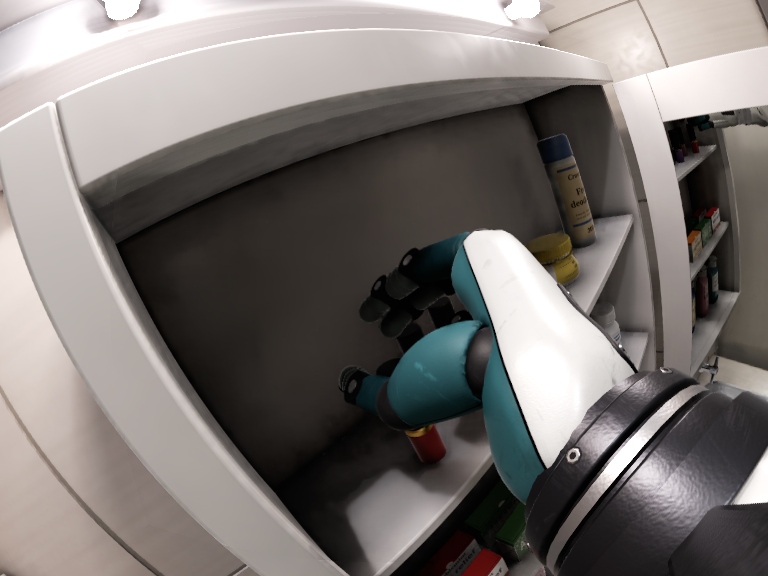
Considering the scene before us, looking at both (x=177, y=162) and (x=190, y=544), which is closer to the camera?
(x=177, y=162)

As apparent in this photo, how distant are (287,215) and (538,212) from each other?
38.0cm

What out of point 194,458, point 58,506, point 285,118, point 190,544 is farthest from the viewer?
point 190,544

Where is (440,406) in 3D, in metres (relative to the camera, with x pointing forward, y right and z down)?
(0.103, 0.018, 0.037)

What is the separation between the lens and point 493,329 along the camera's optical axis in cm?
9.5

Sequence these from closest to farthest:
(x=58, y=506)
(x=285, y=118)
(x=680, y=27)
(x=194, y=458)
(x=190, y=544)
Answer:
(x=194, y=458) → (x=285, y=118) → (x=58, y=506) → (x=190, y=544) → (x=680, y=27)

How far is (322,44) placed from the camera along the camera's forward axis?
9.7 centimetres

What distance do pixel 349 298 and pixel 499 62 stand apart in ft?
0.668

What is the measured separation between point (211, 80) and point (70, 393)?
0.710 feet

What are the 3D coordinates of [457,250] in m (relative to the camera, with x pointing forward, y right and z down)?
(0.145, 0.031, -0.016)

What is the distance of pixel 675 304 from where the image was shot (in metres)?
0.430

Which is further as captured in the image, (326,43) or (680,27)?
(680,27)

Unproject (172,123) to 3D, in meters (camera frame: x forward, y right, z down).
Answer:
(0.071, -0.054, -0.042)

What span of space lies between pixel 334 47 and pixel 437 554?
0.408m

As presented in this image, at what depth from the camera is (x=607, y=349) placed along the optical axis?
0.073 metres

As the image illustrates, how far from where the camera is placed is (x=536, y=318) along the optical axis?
85 millimetres

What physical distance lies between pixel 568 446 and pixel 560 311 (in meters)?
0.038

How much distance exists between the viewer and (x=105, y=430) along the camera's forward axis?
168 mm

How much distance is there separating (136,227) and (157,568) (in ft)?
0.851

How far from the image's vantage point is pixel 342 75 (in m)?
0.102

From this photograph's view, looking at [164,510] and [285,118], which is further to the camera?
[164,510]

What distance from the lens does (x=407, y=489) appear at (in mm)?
193

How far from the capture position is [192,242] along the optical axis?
208 millimetres
